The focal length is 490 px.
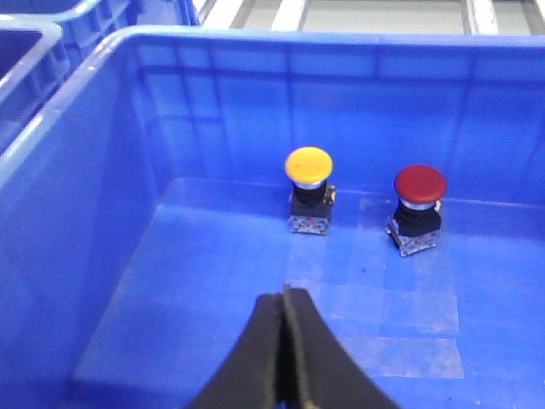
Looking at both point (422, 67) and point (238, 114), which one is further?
point (238, 114)

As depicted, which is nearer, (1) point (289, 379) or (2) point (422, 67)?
(1) point (289, 379)

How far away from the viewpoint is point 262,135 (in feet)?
1.420

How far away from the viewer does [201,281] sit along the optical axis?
1.335ft

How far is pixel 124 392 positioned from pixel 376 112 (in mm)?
280

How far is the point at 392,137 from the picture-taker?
405mm

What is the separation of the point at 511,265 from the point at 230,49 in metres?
0.280

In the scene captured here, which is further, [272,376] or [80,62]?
[80,62]

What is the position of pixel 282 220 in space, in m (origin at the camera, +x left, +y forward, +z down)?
(-0.010, 0.444, 0.015)

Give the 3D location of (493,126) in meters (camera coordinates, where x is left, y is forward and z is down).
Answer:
(-0.172, 0.378, -0.061)

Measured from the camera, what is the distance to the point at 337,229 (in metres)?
0.431

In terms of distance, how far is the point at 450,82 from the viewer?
35.8cm

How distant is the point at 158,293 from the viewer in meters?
0.401

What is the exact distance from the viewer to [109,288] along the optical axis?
395 millimetres

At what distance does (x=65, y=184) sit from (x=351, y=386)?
295 millimetres

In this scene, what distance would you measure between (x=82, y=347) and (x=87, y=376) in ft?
0.070

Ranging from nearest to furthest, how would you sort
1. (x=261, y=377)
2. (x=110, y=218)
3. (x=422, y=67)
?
(x=261, y=377) < (x=422, y=67) < (x=110, y=218)

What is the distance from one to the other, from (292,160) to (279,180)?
0.084 metres

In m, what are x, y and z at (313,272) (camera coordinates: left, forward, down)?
(-0.034, 0.404, 0.056)

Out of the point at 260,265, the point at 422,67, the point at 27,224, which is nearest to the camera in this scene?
the point at 27,224

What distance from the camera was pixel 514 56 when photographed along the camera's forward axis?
1.101 ft

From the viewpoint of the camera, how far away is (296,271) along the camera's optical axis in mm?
406
